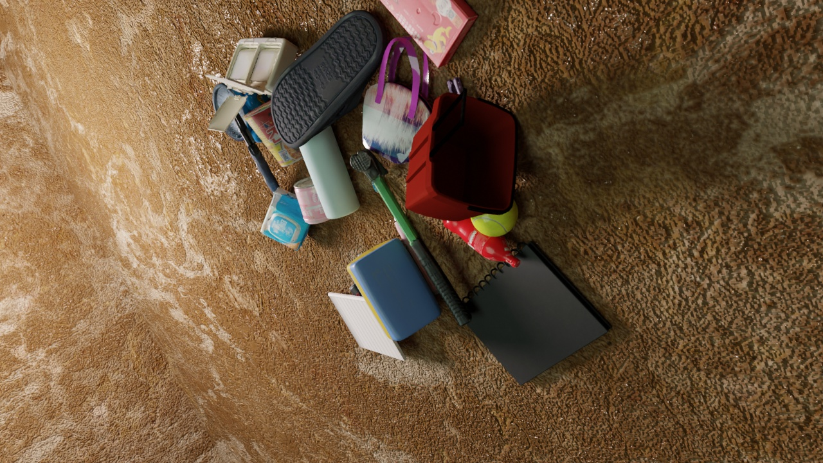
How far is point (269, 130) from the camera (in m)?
1.03
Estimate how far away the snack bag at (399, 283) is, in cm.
106.5
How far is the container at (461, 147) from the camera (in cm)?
72.6
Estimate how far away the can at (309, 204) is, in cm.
111.7
